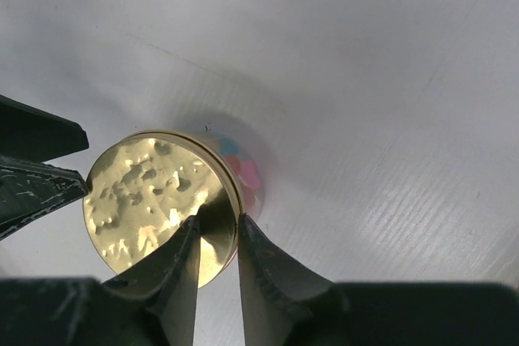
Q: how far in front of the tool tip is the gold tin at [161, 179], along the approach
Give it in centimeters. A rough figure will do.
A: 2
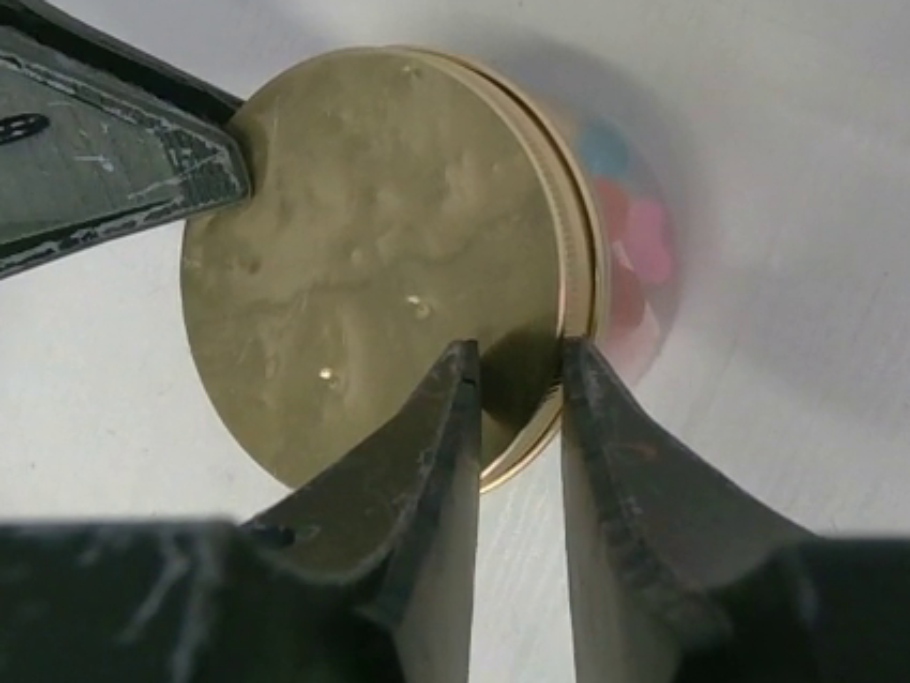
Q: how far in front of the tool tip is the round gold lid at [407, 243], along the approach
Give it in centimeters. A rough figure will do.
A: 2
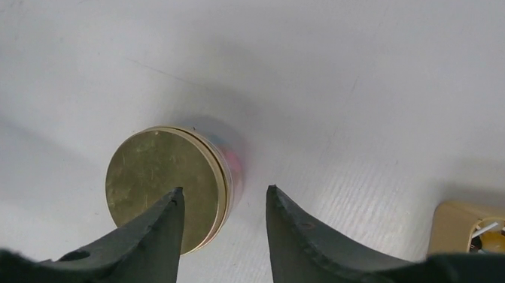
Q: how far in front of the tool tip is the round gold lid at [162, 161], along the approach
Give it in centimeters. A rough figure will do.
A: 5
